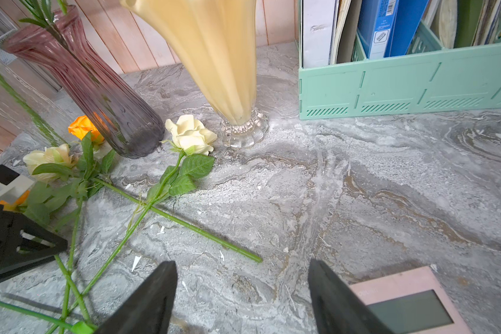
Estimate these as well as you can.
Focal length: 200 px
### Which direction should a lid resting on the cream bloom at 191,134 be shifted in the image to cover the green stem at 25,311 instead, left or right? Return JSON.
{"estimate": "left"}

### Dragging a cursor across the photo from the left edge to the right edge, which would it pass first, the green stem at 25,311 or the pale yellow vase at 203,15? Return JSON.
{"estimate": "the green stem"}

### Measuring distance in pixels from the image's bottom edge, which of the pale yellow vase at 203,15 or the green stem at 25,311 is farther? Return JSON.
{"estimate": "the pale yellow vase"}

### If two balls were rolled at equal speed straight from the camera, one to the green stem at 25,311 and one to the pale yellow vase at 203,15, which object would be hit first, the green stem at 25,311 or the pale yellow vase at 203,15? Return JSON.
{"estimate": "the pale yellow vase"}

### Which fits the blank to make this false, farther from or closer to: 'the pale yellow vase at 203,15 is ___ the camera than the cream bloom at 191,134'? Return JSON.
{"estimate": "farther from"}

